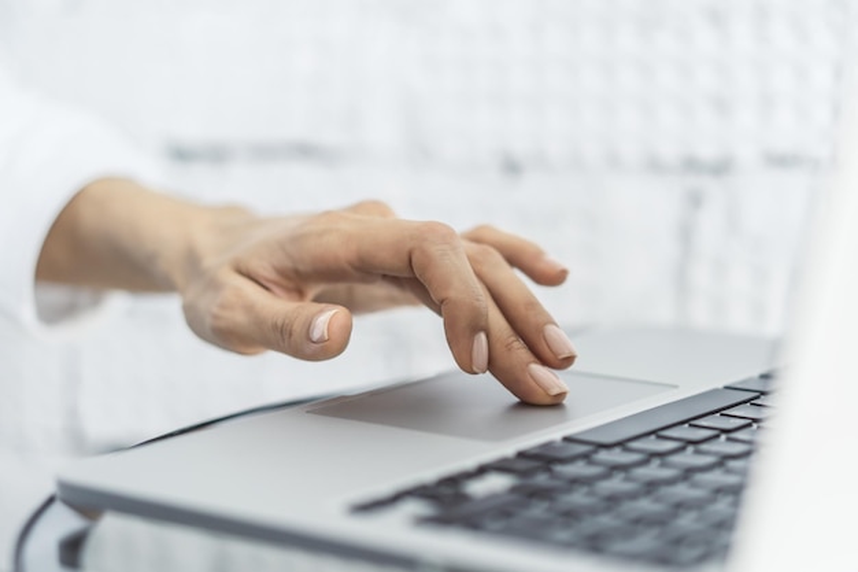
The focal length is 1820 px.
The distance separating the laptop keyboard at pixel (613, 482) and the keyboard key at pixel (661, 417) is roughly 8.5 centimeters.
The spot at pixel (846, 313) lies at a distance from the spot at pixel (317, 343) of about 27.2 centimeters.
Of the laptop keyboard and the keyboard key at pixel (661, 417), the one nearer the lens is the laptop keyboard.
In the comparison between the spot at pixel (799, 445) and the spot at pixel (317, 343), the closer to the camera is the spot at pixel (799, 445).
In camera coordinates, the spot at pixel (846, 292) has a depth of 42.8 centimeters.
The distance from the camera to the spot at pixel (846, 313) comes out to 42.6 centimeters.
